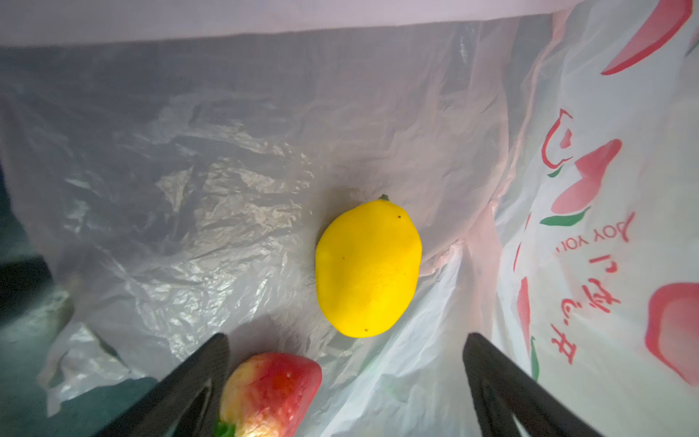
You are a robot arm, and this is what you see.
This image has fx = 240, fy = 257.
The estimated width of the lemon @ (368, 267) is 6.9 cm.
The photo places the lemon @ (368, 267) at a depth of 13.3 cm.
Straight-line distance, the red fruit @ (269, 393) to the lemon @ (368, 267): 8.4 cm.
